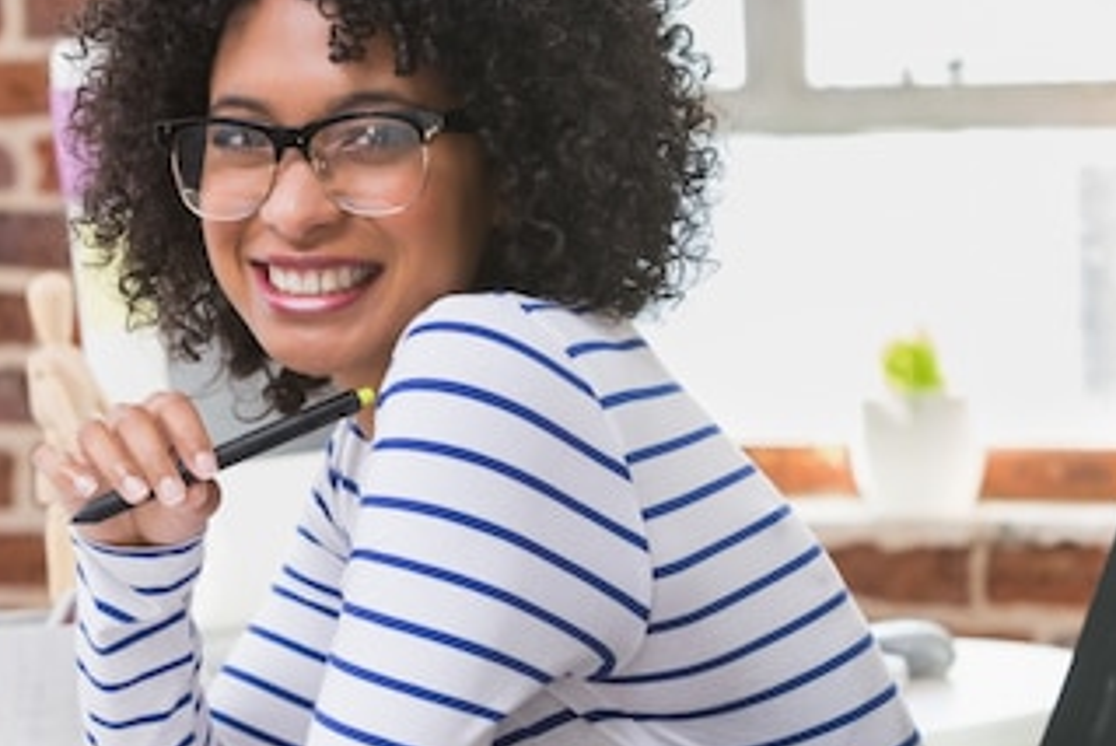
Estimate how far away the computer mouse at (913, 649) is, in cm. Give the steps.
Edge pixels: (874, 642), (955, 642)
Physical size ≈ 6.4 cm
Size in pixels = 955 - 874 = 81 px
Focal length ≈ 4550 px
Distance = focal length * physical size / size in pixels = 4550 * 6.4 / 81 = 359.5 cm
